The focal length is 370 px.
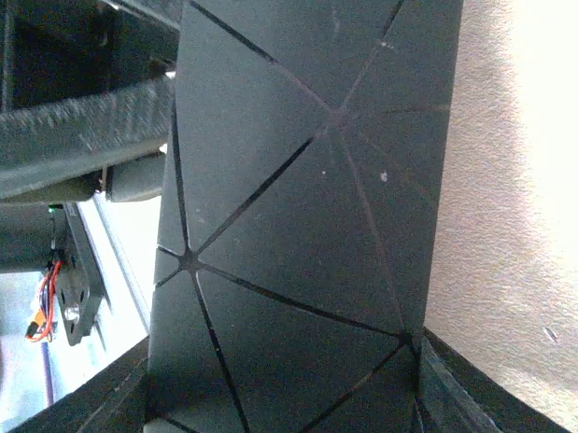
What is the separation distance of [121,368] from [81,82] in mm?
95

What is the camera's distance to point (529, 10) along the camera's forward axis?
80mm

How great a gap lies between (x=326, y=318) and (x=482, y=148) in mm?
54

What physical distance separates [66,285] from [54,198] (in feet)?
0.71

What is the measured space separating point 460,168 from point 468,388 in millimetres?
51

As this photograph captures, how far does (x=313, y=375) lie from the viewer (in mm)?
73

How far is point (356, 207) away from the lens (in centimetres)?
7.1

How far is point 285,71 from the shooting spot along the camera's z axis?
66mm

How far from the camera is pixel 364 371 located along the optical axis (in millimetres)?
74

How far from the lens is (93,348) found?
27.1 cm

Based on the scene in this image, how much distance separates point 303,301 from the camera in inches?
2.85

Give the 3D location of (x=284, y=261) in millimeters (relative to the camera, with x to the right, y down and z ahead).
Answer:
(-1, 9, 72)

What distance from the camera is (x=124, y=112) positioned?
0.07 metres

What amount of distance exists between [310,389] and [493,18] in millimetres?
93

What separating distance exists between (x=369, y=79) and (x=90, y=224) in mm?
274

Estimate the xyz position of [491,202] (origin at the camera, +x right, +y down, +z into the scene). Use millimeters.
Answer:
(47, -3, 84)

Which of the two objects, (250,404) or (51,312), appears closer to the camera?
(250,404)

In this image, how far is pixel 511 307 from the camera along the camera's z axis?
8.1cm

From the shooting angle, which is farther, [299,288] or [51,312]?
[51,312]

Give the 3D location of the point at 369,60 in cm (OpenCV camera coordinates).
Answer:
(1.5, -2.9, 6.8)
